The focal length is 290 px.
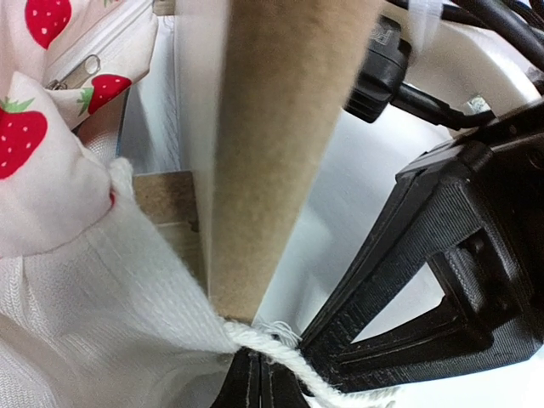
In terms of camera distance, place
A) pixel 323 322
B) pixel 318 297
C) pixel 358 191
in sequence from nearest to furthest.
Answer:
pixel 323 322 → pixel 318 297 → pixel 358 191

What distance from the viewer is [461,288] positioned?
64mm

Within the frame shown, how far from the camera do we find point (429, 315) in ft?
0.246

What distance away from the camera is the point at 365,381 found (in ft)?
0.242

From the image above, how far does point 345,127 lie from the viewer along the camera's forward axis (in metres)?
0.208

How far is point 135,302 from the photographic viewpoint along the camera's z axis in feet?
0.191

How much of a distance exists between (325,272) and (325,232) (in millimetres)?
23

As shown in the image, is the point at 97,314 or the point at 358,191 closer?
the point at 97,314

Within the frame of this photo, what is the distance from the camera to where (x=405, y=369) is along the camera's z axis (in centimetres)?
6.8

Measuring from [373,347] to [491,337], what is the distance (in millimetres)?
36

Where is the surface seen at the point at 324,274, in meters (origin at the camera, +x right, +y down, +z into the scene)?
(0.028, 0.036, 0.131)

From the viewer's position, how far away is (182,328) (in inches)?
2.49

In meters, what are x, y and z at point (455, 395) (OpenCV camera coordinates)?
(0.088, 0.090, 0.091)

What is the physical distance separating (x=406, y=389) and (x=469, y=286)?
0.067 metres

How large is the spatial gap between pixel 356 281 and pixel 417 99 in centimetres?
5.8

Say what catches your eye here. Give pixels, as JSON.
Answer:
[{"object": "white cord", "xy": [280, 348]}]

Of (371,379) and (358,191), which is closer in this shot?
(371,379)

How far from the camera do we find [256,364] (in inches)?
2.90
